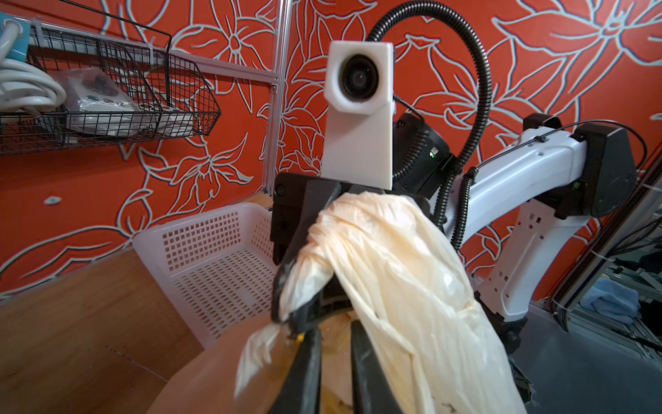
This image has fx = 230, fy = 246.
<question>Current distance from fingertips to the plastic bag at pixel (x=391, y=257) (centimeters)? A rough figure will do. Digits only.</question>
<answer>4</answer>
